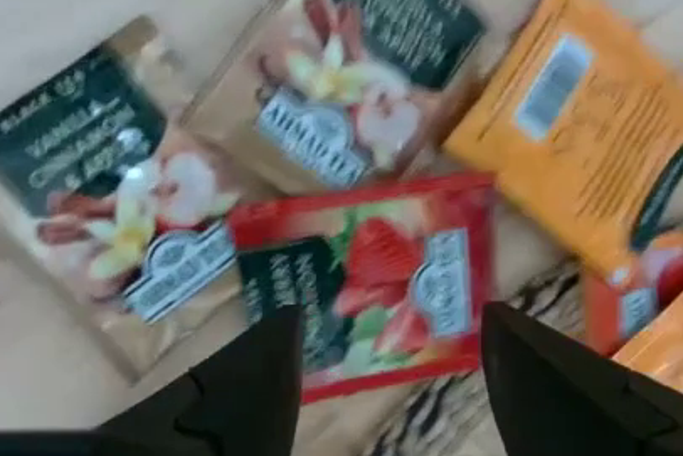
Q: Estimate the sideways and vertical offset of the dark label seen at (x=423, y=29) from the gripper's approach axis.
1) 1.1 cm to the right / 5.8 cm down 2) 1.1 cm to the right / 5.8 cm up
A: 2
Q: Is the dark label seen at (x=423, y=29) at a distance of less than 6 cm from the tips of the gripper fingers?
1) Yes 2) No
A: 2
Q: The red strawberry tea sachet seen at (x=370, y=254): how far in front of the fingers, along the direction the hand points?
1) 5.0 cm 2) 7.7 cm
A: 1
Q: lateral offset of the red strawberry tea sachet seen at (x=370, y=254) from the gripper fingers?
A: 0.3 cm to the left.
